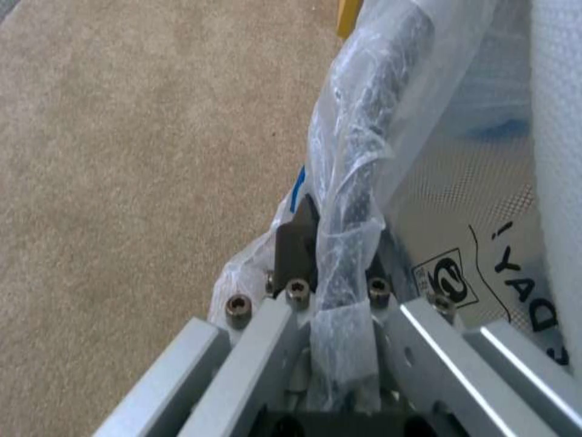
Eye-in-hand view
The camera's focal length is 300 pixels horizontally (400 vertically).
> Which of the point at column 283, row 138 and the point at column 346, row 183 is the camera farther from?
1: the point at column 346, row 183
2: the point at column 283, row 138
2
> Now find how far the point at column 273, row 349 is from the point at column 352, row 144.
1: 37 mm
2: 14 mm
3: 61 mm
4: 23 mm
3
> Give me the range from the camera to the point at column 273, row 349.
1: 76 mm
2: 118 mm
1
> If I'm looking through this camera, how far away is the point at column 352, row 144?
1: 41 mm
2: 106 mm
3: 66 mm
2
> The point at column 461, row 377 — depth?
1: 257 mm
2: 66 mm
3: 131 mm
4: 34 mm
2
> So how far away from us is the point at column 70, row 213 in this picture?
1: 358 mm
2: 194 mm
1
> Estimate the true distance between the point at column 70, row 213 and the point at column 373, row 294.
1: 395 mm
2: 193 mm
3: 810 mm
1
